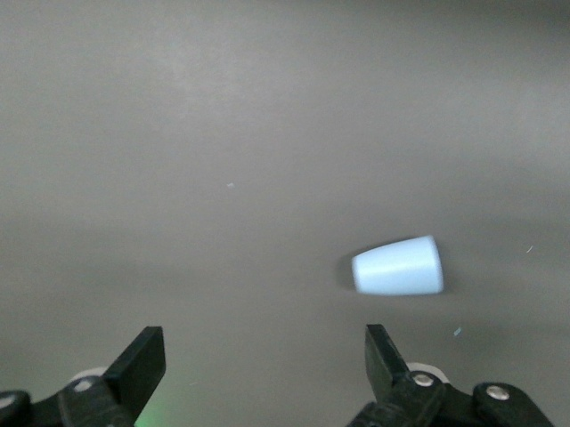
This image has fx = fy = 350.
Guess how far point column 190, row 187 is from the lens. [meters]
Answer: 0.536 m
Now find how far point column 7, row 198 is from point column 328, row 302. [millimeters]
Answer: 563 mm
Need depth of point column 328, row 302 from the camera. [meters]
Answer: 0.541 m
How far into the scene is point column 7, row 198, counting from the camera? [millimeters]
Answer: 578 mm
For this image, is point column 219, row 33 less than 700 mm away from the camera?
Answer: yes
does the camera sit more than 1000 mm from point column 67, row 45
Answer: no
